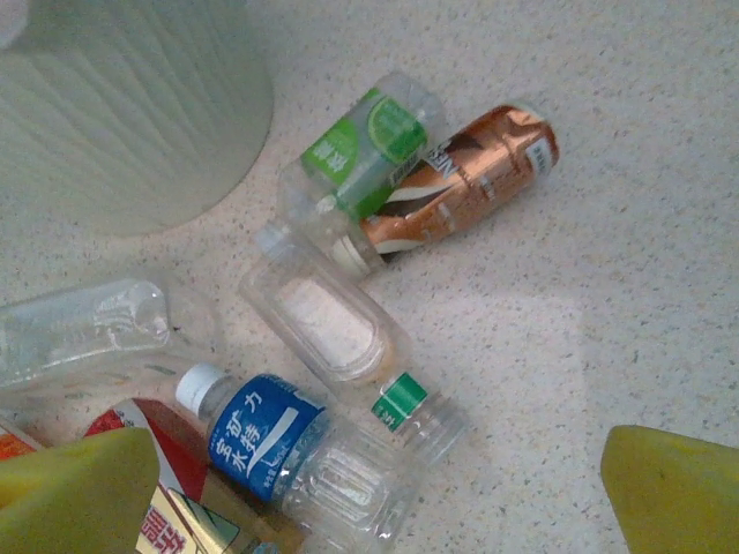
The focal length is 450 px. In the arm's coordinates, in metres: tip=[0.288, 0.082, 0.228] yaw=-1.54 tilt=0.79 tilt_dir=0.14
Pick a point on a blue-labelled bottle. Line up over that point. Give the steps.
Blue-labelled bottle: at (278, 443)
Where the gripper would land: (411, 440)
Gap right in the image ≈ -0.071 m
Gap up in the image ≈ -0.001 m
Image right, in the arm's axes = (cos(yaw), sin(yaw)) = (cos(-1.54), sin(-1.54)) = (0.031, -1.000)
Image up, in the arm's axes = (-sin(yaw), cos(yaw)) = (1.000, 0.031)
Move = gap right × image right + gap up × image up = -0.071 × (0.031, -1.000) + (-0.001) × (1.000, 0.031) = (-0.003, 0.071) m
New position = tip + move = (0.288, 0.082) + (-0.003, 0.071) = (0.285, 0.153) m
Distance to move = √((-0.003)² + 0.071²) = 0.071 m
Lined up already (within 0.02 m)? 0.071 ≥ 0.02, so no
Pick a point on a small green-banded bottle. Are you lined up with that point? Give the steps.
Small green-banded bottle: at (410, 404)
Where the gripper would land: (411, 440)
Gap right in the image ≈ 0.001 m
Gap up in the image ≈ 0.020 m
Image right, in the arm's axes = (cos(yaw), sin(yaw)) = (cos(-1.54), sin(-1.54)) = (0.031, -1.000)
Image up, in the arm's axes = (-sin(yaw), cos(yaw)) = (1.000, 0.031)
Move = gap right × image right + gap up × image up = 0.001 × (0.031, -1.000) + 0.020 × (1.000, 0.031) = (0.020, 0.000) m
New position = tip + move = (0.288, 0.082) + (0.020, 0.000) = (0.308, 0.082) m
Distance to move = √(0.020² + 0.000²) = 0.02000 m
Lined up (within 0.02 m)? 0.02000 ≥ 0.02, so no
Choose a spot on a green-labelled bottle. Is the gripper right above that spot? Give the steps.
Green-labelled bottle: at (364, 151)
Where the gripper would land: (411, 440)
Gap right in the image ≈ -0.024 m
Gap up in the image ≈ 0.183 m
Image right, in the arm's axes = (cos(yaw), sin(yaw)) = (cos(-1.54), sin(-1.54)) = (0.031, -1.000)
Image up, in the arm's axes = (-sin(yaw), cos(yaw)) = (1.000, 0.031)
Move = gap right × image right + gap up × image up = -0.024 × (0.031, -1.000) + 0.183 × (1.000, 0.031) = (0.182, 0.030) m
New position = tip + move = (0.288, 0.082) + (0.182, 0.030) = (0.470, 0.112) m
Distance to move = √(0.182² + 0.030²) = 0.184 m
Lined up (within 0.02 m)? 0.184 ≥ 0.02, so no
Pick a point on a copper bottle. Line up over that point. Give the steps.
Copper bottle: at (473, 173)
Where the gripper would land: (411, 440)
Gap right in the image ≈ 0.046 m
Gap up in the image ≈ 0.160 m
Image right, in the arm's axes = (cos(yaw), sin(yaw)) = (cos(-1.54), sin(-1.54)) = (0.031, -1.000)
Image up, in the arm's axes = (-sin(yaw), cos(yaw)) = (1.000, 0.031)
Move = gap right × image right + gap up × image up = 0.046 × (0.031, -1.000) + 0.160 × (1.000, 0.031) = (0.161, -0.041) m
New position = tip + move = (0.288, 0.082) + (0.161, -0.041) = (0.449, 0.041) m
Distance to move = √(0.161² + (-0.041)²) = 0.166 m
Lined up already (within 0.02 m)? 0.166 ≥ 0.02, so no
